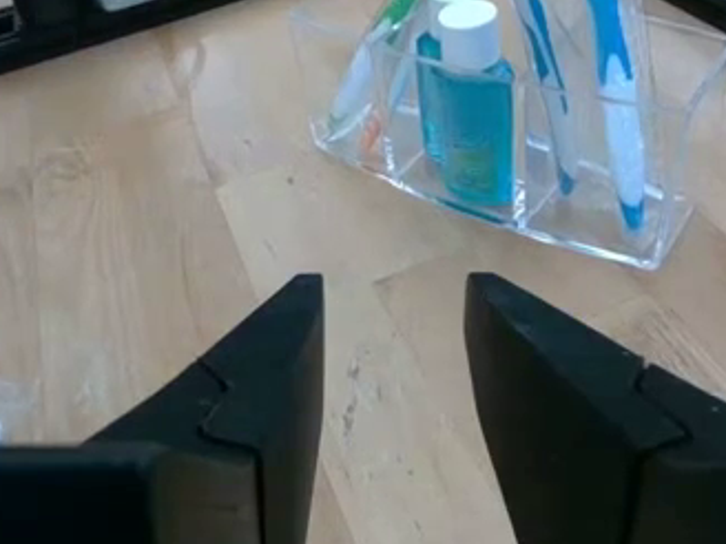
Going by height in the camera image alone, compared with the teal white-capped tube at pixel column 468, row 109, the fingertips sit lower.
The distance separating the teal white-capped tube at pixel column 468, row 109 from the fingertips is 19 cm.
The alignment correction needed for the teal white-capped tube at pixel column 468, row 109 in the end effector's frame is 5 cm right and 2 cm down.
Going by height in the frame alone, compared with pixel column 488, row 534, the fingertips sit higher.
